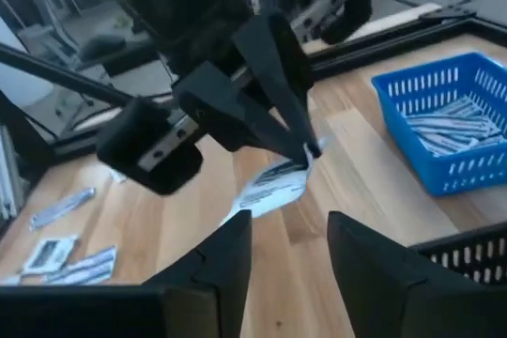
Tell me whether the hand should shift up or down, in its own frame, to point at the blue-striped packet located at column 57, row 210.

down

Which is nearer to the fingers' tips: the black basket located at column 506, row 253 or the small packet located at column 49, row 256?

the black basket

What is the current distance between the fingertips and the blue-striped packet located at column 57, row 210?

roughly 42.0 cm

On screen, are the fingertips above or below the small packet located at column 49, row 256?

above

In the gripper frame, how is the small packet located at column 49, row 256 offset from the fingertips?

25.3 cm to the left, 15.9 cm down and 19.2 cm forward

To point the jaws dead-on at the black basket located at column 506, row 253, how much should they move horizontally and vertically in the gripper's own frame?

13.9 cm to the right and 5.8 cm down

